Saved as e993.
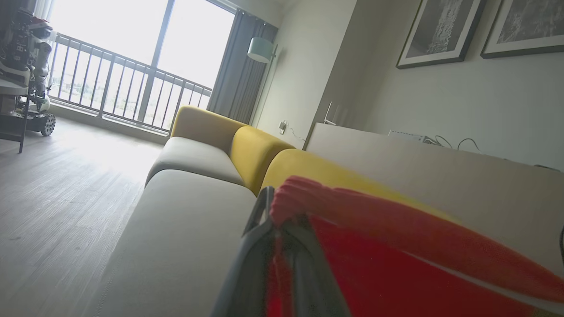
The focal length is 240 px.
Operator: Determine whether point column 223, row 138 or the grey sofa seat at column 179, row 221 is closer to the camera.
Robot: the grey sofa seat at column 179, row 221
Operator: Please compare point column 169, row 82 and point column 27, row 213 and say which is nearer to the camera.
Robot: point column 27, row 213
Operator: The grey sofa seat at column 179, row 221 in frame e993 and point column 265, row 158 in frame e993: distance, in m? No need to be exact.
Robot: 0.9m
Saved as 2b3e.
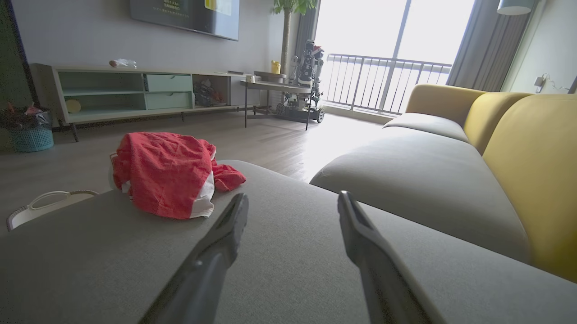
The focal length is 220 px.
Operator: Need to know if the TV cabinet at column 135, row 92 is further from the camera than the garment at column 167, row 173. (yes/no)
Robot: yes
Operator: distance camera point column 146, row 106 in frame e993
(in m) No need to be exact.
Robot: 3.3m
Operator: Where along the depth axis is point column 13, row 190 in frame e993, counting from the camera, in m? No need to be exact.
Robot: 1.1m
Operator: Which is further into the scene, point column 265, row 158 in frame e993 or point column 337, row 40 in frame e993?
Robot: point column 337, row 40 in frame e993
